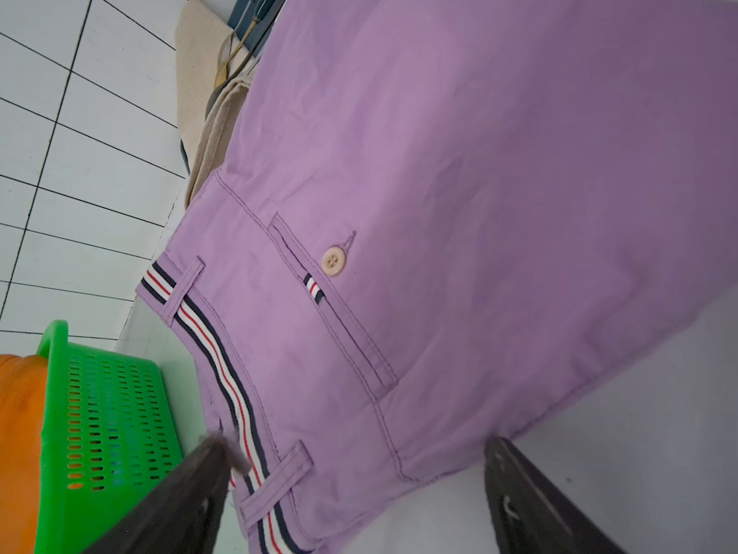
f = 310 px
[request] I'm trying to figure out how much farther back the surface at (294, 279) is than the surface at (548, 322). Any idea?
[reply] ~3 inches
[request] What depth would a depth sensor at the camera report for the surface at (308, 76)?
[reply] ~8 inches
[request] From the viewpoint of this shot, is the surface at (565, 79) under 2 inches away? True or false?
[reply] False
[request] Can you tell if the surface at (371, 209) is more than 2 inches away from the camera? True or false?
[reply] True
[request] How far is the surface at (560, 360) from where the picture was taken?
[reply] ~4 inches
[request] What distance is the surface at (727, 302) from the camera at?
[reply] ~4 inches
